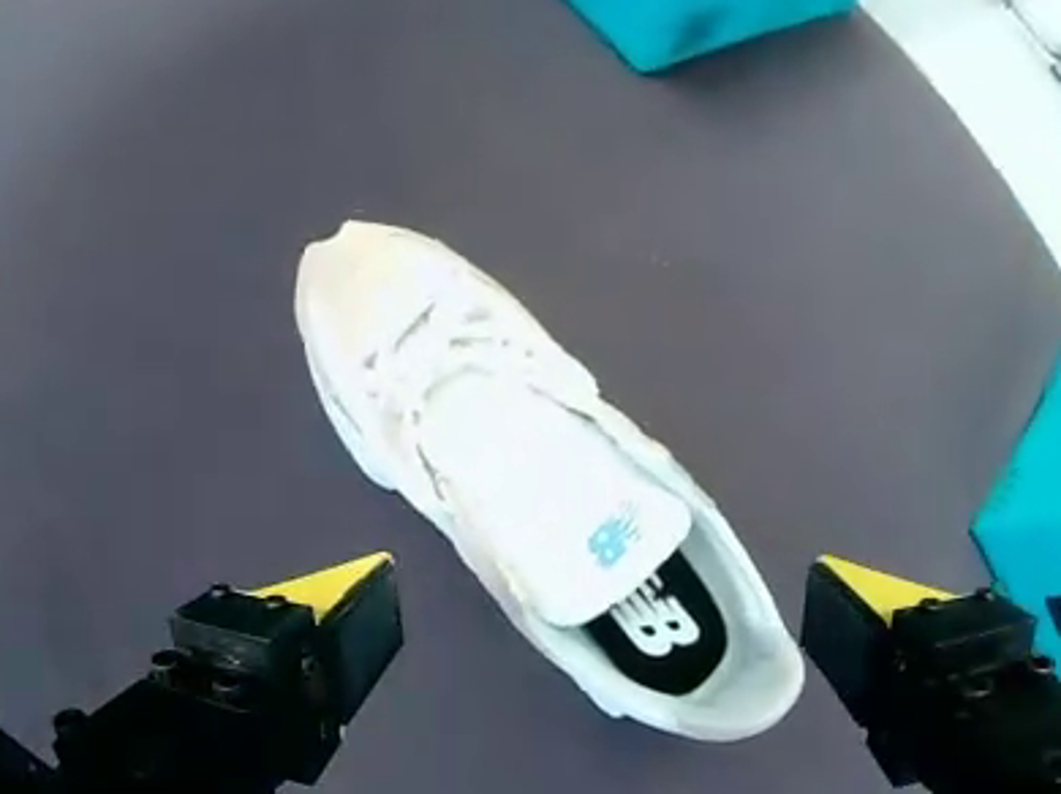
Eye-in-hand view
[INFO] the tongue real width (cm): 5.4
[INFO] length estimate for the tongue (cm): 9.7
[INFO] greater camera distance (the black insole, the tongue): black insole
